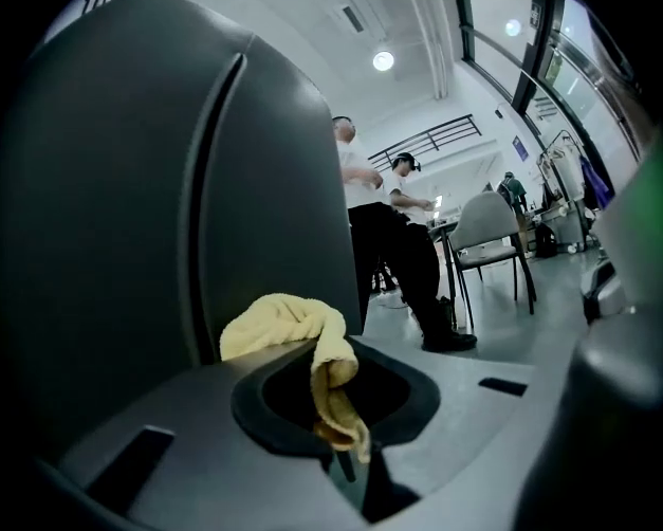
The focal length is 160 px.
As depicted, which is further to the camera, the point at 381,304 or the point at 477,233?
the point at 381,304

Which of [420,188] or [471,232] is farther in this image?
[420,188]

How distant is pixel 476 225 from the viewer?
708mm

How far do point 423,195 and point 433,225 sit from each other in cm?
445.1

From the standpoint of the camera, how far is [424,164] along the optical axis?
3142 millimetres

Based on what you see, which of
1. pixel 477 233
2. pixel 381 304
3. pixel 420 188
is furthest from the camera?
pixel 420 188

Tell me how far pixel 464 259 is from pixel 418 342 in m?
0.651

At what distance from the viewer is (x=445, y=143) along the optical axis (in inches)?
116.42

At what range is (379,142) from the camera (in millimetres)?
4055

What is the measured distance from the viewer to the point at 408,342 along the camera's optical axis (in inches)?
40.25

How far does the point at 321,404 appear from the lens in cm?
9.2

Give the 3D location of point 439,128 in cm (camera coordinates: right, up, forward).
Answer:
(288.9, 363.3, 295.3)

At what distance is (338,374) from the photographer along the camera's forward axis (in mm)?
90

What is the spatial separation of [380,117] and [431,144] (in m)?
1.951

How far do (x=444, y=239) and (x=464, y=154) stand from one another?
11.897 ft

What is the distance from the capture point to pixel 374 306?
2.397m

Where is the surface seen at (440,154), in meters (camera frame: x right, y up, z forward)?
(2.580, 2.594, 2.873)
